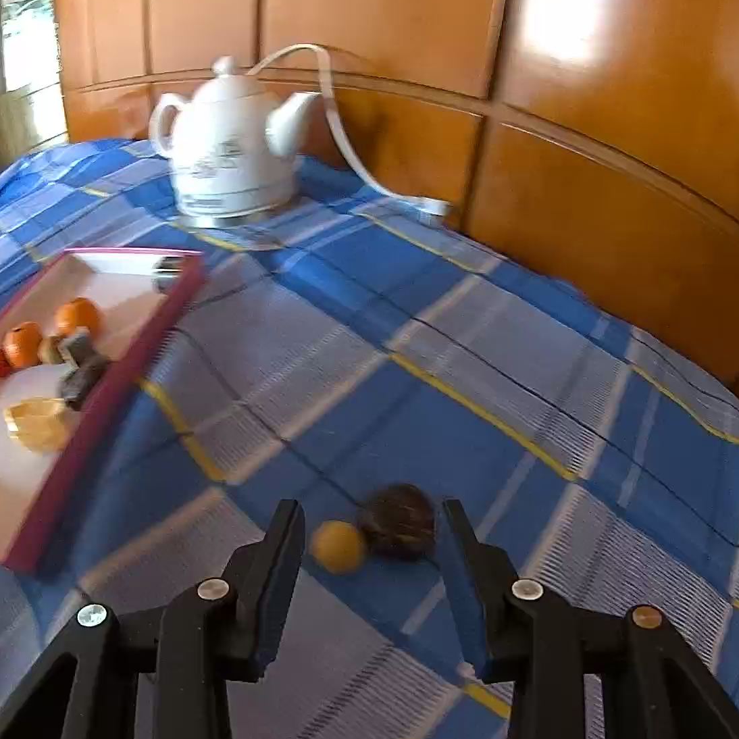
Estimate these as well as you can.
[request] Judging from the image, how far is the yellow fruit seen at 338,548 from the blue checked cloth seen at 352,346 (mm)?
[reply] Best guess: 162mm.
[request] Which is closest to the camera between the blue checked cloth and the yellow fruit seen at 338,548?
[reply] That's the yellow fruit.
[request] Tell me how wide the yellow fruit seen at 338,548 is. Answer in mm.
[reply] 29mm
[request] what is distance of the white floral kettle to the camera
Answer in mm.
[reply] Around 351mm.
